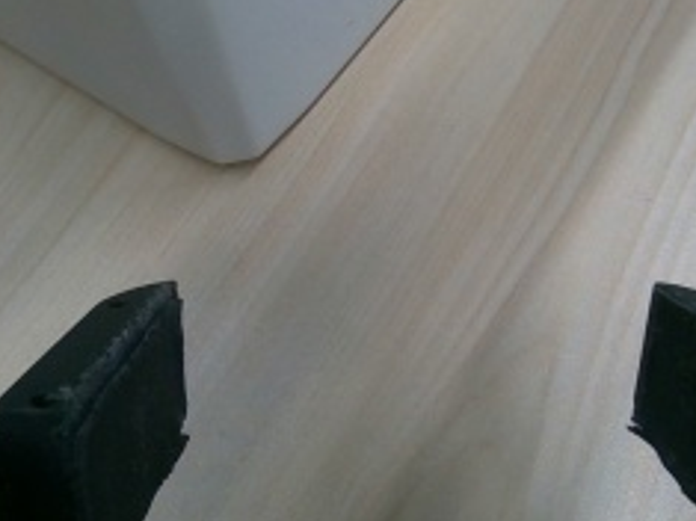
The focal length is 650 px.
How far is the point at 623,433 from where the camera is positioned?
0.144 metres

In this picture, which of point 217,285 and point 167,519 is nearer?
point 167,519

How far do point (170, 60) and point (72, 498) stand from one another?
99 millimetres

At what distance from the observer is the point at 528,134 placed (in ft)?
0.575

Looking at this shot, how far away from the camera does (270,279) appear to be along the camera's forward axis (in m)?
0.163

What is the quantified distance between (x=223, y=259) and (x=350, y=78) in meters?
0.064

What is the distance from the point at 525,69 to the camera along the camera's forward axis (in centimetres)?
18.3

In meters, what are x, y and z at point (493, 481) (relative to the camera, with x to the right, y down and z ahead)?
(0.032, 0.049, 0.142)

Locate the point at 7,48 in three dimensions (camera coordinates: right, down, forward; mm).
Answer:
(-103, -64, 197)

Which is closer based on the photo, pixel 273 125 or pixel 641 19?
pixel 273 125

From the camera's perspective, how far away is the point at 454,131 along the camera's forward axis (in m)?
0.177

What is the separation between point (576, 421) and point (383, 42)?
0.118 m

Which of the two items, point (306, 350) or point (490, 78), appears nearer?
point (306, 350)

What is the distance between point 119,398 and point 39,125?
137 mm

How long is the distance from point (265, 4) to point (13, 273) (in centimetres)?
9.5

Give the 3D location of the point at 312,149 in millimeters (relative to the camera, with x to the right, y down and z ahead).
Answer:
(-10, -30, 177)

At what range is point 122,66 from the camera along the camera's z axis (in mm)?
152

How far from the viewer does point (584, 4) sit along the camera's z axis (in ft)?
0.627

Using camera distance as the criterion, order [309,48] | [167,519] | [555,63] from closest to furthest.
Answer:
[167,519]
[309,48]
[555,63]

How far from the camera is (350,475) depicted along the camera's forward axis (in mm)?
144

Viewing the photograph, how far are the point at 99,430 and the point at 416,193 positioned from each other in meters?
0.116

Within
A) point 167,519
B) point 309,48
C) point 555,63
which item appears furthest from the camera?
point 555,63

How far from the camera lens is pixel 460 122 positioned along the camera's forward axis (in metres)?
0.178
